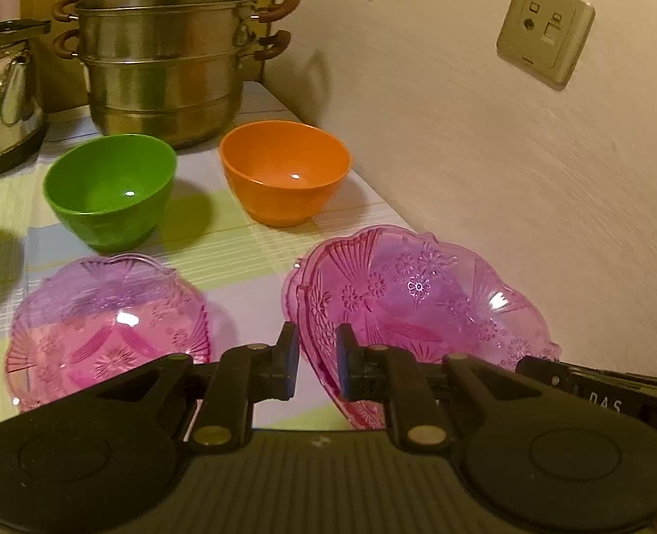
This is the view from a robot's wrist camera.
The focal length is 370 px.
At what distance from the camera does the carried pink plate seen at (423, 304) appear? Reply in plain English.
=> Looks like 22.6 cm.
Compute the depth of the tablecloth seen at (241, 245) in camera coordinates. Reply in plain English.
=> It's roughly 39.6 cm from the lens.
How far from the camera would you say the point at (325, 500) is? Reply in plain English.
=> It's roughly 4.8 cm from the lens.
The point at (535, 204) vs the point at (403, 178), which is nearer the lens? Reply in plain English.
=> the point at (535, 204)
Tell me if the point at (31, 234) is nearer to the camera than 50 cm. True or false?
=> true
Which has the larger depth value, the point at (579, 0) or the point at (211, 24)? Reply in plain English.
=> The point at (211, 24) is the farther one.
